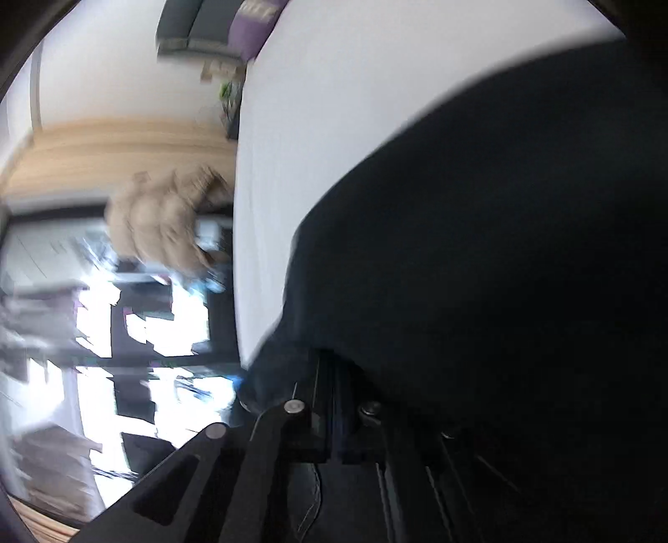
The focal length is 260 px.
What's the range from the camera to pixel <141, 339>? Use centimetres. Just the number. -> 194.7
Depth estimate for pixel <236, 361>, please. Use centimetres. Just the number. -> 133.9
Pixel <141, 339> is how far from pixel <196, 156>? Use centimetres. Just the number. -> 177.7
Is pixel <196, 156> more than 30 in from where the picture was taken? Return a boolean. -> true
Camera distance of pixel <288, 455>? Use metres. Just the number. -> 0.070
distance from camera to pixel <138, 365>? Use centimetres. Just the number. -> 104.6
